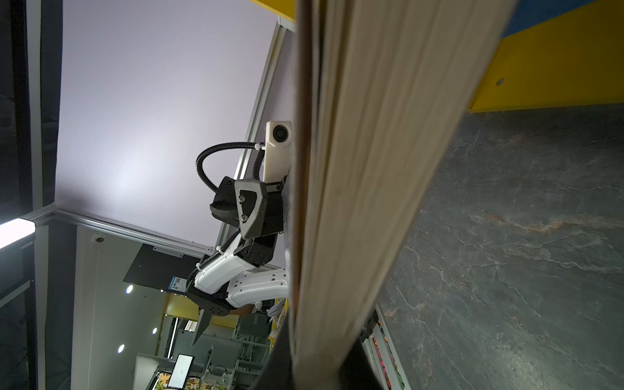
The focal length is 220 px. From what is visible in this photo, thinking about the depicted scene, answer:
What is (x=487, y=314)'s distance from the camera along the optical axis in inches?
9.84

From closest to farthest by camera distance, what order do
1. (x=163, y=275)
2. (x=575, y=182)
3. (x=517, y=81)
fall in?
(x=575, y=182) < (x=517, y=81) < (x=163, y=275)

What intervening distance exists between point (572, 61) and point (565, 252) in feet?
0.63

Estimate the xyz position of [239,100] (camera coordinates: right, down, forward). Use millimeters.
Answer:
(-228, -248, 663)

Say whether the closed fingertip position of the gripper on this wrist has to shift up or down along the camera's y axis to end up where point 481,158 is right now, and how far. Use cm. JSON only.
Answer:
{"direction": "up", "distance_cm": 9.1}

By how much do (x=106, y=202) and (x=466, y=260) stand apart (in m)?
1.00

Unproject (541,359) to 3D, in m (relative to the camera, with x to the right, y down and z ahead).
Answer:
(0.205, 0.146, 0.198)

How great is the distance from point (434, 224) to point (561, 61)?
238 millimetres

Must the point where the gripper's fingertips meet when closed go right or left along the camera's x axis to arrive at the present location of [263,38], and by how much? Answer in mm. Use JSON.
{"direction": "left", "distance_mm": 144}

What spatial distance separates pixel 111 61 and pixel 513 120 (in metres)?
0.93

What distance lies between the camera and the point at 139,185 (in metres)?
0.72

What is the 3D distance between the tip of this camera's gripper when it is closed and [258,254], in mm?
317

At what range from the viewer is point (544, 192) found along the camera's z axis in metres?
0.23

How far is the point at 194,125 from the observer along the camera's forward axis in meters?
0.68

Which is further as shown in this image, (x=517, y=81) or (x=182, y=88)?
(x=182, y=88)

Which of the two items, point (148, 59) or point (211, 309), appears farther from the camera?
point (148, 59)

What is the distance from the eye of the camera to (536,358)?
0.657ft

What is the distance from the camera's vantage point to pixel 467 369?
0.25 meters

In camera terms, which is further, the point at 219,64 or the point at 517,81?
the point at 219,64

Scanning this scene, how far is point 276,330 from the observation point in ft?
2.78

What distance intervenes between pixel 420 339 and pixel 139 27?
0.92 metres

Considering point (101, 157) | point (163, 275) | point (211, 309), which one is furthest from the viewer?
point (163, 275)

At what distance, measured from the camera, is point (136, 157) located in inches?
27.33

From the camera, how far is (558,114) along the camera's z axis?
0.24 m

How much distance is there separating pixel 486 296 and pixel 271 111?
0.63m

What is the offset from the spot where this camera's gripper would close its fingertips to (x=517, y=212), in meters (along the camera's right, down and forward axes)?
(0.235, -0.025, 0.159)

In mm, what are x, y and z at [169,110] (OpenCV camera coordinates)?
(-437, -219, 660)
